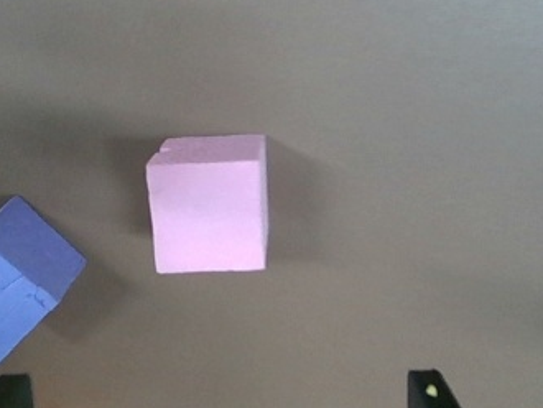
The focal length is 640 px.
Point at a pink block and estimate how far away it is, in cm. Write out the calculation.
Position in the image: (206, 183)
Edges: (149, 206), (266, 202)
Size in pixels = sqrt((266 - 149)^2 + (206 - 202)^2) = 117 px
True size: about 6.2 cm
Depth = focal length * true size / size in pixels = 640 * 6.2 / 117 = 33.9 cm
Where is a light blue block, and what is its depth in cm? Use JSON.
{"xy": [13, 270], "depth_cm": 35.1}
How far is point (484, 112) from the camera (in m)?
0.373
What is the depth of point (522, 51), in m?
0.362
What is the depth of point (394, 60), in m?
0.368
